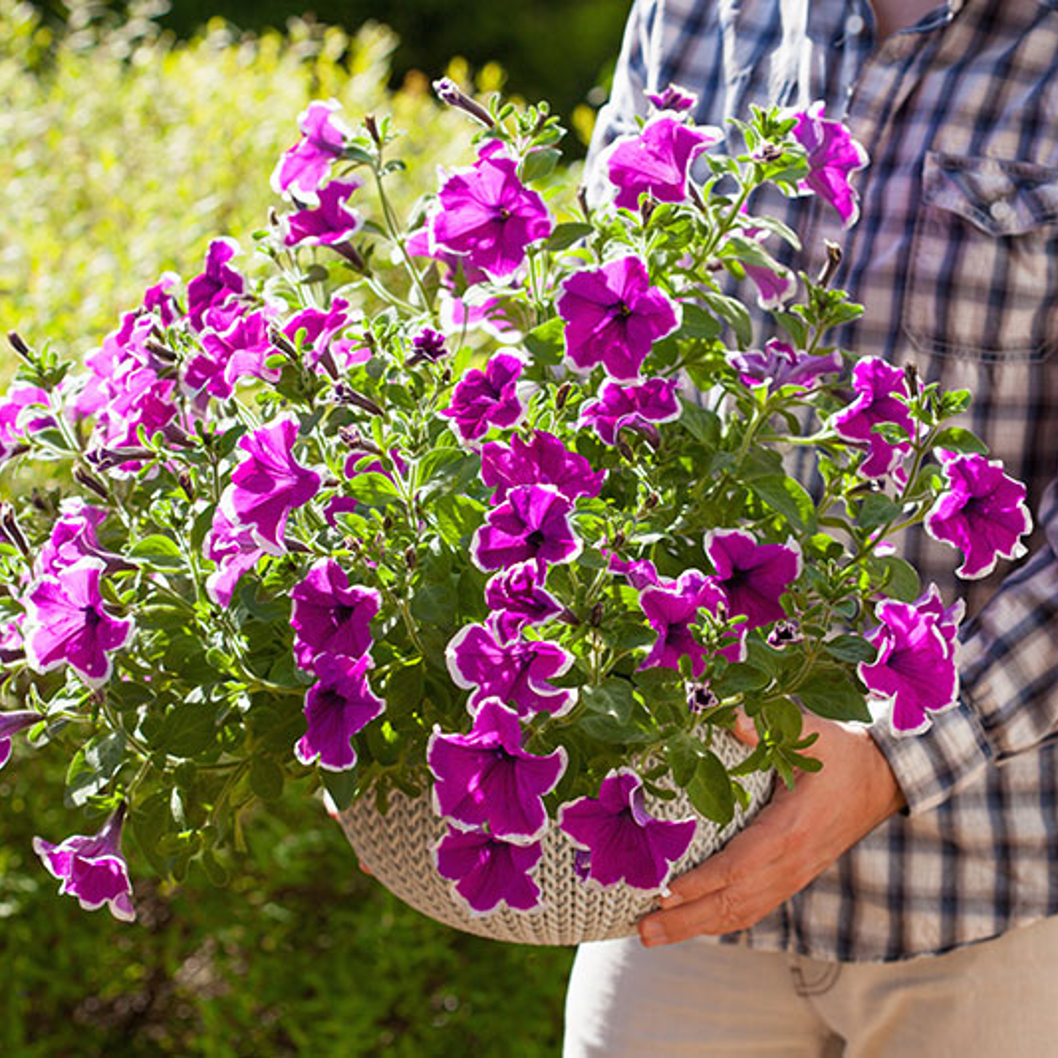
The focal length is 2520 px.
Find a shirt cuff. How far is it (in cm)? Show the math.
Position in the image: (935, 755)
Edges: (894, 777), (983, 731)
Apparent span = √((983 - 894)² + (777 - 731)²) = 100 px
Physical span ≈ 5.8 cm
Depth = focal length · physical span / apparent span = 2520 · 5.8 / 100 = 146.2 cm
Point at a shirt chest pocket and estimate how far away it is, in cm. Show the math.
Position in the image: (997, 259)
Edges: (973, 358), (1023, 163)
Apparent span = √((1023 - 973)² + (358 - 163)²) = 201 px
Physical span ≈ 12.1 cm
Depth = focal length · physical span / apparent span = 2520 · 12.1 / 201 = 151.7 cm
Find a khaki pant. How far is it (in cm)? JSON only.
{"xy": [910, 1003], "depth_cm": 156.0}
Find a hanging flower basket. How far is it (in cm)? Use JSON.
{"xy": [461, 529], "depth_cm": 125.7}
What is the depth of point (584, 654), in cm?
122.8
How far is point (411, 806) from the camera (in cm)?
132.6
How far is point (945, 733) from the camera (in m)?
1.454
